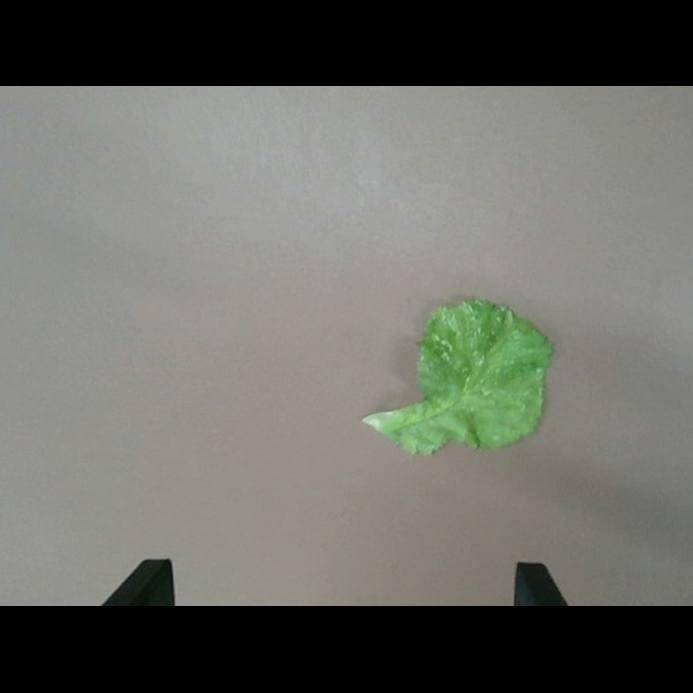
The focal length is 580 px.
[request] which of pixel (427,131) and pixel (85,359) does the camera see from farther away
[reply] pixel (85,359)
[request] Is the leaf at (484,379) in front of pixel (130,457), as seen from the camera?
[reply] yep
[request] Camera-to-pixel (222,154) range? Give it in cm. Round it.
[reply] 52 centimetres
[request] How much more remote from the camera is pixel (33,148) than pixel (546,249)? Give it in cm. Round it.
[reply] 9 centimetres
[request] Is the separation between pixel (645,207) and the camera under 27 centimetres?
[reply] nope
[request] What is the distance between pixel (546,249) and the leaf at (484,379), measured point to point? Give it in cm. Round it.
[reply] 12 centimetres
